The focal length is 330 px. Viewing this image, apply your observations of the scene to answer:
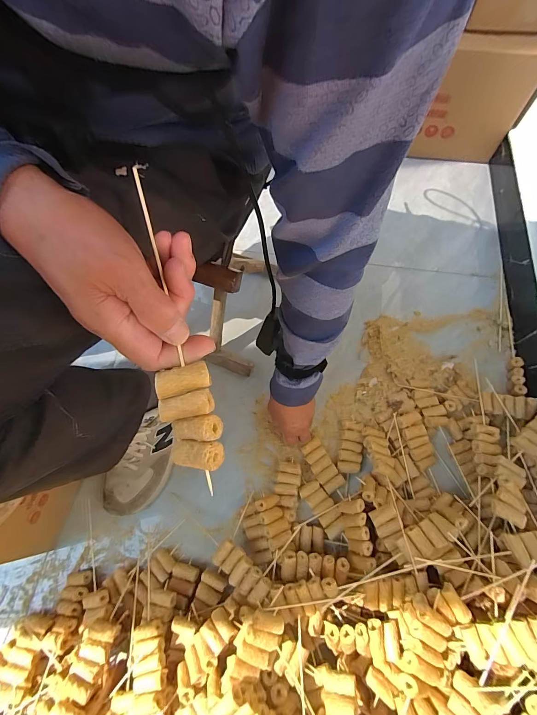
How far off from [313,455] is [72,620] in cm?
43.0

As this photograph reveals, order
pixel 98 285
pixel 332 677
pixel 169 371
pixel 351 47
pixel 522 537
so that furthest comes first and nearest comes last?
pixel 522 537, pixel 332 677, pixel 169 371, pixel 98 285, pixel 351 47

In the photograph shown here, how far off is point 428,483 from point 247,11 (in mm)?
609

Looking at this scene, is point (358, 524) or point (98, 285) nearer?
point (98, 285)

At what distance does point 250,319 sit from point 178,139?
0.440 meters

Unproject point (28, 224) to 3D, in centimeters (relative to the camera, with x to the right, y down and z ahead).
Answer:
(-12.9, -7.1, 17.5)

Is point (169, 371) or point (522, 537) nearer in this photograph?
point (169, 371)

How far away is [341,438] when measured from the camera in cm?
58.4

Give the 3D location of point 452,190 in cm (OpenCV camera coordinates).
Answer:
(46.6, -42.3, 82.6)

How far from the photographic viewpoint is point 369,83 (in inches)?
6.25

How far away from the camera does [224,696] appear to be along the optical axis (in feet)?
1.184

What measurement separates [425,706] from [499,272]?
0.759 m

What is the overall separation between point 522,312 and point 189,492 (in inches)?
28.65

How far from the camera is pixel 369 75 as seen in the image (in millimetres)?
156

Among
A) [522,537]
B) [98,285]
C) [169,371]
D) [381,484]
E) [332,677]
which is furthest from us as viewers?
[381,484]

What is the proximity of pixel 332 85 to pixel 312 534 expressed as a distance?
557 millimetres

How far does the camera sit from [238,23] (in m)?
0.142

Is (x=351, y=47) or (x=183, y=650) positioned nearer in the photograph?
(x=351, y=47)

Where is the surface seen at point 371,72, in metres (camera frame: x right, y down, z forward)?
(0.049, -0.135, 0.155)

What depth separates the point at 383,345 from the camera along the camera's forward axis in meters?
0.655

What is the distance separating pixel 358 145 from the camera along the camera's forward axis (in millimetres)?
199

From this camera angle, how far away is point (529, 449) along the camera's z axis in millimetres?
503

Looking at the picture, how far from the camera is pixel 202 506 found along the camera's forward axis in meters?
0.566
